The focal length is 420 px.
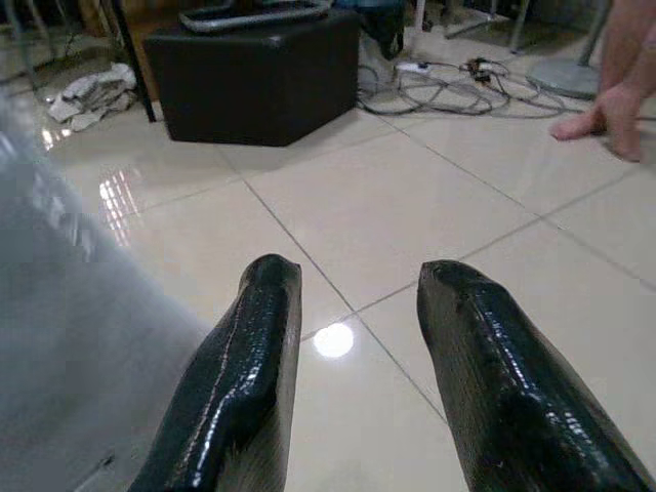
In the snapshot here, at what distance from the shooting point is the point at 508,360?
0.060 m

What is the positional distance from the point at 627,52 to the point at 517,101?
0.327 meters

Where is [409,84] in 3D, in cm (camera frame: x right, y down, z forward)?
(28.5, -55.7, 145.6)

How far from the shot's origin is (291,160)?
1.106 m

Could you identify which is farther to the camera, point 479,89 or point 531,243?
point 479,89

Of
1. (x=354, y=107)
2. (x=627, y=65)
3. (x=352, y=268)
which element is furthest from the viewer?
(x=354, y=107)

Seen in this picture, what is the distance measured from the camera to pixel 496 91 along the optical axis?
4.582 ft

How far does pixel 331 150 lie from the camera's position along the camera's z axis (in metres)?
1.143

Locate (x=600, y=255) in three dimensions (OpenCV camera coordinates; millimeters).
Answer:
(550, 25, 838)

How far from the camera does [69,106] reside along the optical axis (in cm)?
132.9

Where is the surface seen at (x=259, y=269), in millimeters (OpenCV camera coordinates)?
(-14, 5, 85)

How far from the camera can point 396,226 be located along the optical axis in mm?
909

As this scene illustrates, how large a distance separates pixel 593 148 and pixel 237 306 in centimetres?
130.6

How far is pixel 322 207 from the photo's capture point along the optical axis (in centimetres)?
95.8

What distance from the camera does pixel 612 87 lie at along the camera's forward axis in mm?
1100

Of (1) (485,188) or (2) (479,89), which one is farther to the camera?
(2) (479,89)

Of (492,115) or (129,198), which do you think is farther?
(492,115)

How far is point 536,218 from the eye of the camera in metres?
0.914

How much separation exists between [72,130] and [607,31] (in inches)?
60.51

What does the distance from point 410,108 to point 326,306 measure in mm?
824

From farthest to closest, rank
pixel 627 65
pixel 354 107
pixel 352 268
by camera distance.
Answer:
pixel 354 107
pixel 627 65
pixel 352 268

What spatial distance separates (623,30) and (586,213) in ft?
1.637

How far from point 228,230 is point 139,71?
2.137 ft
